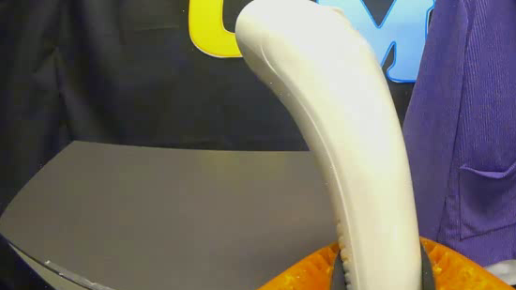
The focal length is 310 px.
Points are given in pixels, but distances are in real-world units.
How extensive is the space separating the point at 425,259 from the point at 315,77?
9.2cm

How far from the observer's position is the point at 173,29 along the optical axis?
771mm

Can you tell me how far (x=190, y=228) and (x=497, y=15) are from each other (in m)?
0.515

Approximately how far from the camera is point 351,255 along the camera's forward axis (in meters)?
0.106

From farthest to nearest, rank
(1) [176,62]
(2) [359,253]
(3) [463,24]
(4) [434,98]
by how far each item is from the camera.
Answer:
(1) [176,62] > (4) [434,98] > (3) [463,24] > (2) [359,253]

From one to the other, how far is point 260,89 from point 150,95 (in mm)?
321

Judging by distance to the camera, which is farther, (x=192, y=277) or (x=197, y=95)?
(x=197, y=95)

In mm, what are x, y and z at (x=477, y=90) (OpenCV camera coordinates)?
(237, -67, 270)

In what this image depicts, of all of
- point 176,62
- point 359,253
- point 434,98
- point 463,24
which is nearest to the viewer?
point 359,253

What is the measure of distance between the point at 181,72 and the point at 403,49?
0.608m

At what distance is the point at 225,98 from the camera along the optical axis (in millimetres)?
820

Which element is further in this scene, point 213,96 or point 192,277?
point 213,96

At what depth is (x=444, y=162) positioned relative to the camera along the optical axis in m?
0.316

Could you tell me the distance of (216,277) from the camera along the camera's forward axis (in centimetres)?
34.8

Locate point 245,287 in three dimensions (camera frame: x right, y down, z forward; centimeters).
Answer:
(-3.1, 18.9, 32.9)

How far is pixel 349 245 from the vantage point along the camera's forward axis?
0.351 feet

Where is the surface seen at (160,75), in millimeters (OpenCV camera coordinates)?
(-284, -202, 814)

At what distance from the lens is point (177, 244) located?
410 millimetres

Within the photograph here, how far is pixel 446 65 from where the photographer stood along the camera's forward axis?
0.932 ft

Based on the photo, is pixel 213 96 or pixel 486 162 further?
pixel 213 96

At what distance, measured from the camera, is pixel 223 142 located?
86.3 cm

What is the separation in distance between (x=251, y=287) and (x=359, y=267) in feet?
0.890

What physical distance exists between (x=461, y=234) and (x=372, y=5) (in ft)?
2.204
